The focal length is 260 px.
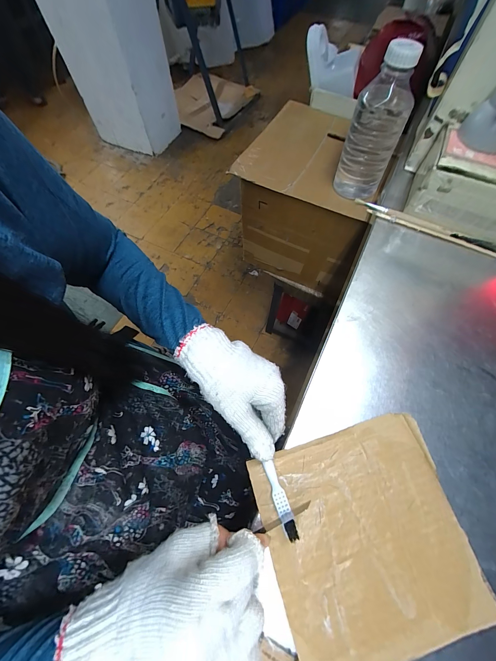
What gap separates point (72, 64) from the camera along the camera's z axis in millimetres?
1410

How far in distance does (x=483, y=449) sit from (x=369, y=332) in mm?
167

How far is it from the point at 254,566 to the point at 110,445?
164mm

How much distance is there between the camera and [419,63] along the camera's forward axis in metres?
0.401

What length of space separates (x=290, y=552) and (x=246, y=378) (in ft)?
0.525

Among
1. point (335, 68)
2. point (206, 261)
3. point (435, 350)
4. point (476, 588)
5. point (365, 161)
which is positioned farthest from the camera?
point (206, 261)

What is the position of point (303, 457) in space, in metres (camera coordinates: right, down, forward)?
(0.057, 0.130, 0.269)

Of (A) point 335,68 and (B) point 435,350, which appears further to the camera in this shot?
(A) point 335,68

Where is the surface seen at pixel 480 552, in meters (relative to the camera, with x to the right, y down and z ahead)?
(0.215, 0.206, 0.241)

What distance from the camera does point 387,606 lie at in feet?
0.713

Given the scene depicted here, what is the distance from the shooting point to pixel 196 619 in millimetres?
156

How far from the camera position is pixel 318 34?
2.151 feet

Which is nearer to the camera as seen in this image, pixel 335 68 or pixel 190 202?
pixel 335 68

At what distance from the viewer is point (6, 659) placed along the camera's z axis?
0.178 meters

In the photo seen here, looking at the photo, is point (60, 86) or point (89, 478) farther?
point (60, 86)

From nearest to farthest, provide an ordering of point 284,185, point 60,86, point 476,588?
point 476,588
point 284,185
point 60,86

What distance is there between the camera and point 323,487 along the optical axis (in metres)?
0.257

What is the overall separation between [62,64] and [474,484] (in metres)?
2.724

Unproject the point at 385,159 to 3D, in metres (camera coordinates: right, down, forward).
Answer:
(0.255, -0.318, 0.485)

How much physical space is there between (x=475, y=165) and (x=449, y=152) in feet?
0.122

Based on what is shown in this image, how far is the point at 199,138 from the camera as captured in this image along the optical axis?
1897 mm

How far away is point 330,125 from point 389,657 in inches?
36.03

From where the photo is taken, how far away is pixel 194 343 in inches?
9.78
